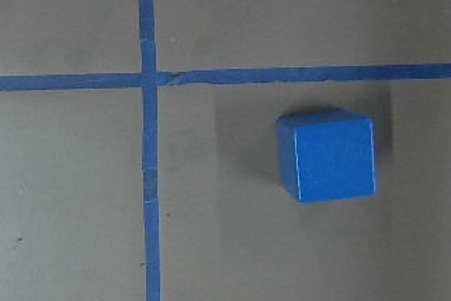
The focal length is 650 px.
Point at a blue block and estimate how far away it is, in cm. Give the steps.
Pixel: (328, 159)
Opposite edges: (280, 160), (374, 150)
Apparent size = sqrt((374 - 280)**2 + (160 - 150)**2) = 95 px
Actual size ~ 5.8 cm
Depth = focal length * actual size / apparent size = 650 * 5.8 / 95 = 39.7 cm
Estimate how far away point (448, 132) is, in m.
0.449
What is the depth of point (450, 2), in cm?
43.3
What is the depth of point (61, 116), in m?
0.443
